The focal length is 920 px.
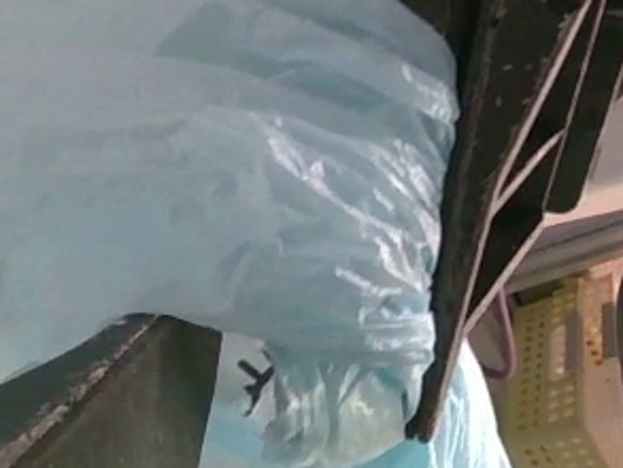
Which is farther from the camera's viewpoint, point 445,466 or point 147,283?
point 445,466

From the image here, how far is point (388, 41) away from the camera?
0.499 ft

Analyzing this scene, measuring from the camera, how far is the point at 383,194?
0.139 metres

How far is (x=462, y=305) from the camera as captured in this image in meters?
0.146

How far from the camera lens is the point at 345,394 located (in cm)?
13.7

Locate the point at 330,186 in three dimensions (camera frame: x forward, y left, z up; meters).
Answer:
(0.136, -0.003, 0.007)

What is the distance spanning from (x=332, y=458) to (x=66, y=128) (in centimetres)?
6.4

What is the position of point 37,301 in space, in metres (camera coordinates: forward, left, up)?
(0.142, 0.040, -0.010)

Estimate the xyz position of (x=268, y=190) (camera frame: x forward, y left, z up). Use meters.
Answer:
(0.132, 0.006, 0.006)

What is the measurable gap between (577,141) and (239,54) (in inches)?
3.41

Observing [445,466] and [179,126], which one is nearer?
[179,126]

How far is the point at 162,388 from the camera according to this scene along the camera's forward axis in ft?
0.400

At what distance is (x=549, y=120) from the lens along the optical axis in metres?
0.190

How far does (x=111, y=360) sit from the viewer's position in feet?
0.360

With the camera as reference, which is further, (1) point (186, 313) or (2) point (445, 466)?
(2) point (445, 466)

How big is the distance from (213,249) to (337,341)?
0.072 ft

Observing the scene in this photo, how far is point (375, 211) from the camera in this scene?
138 mm

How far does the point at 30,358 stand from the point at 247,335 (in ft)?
0.109

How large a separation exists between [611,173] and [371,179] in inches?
14.60

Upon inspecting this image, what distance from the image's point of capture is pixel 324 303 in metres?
0.132

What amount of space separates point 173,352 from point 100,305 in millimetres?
16
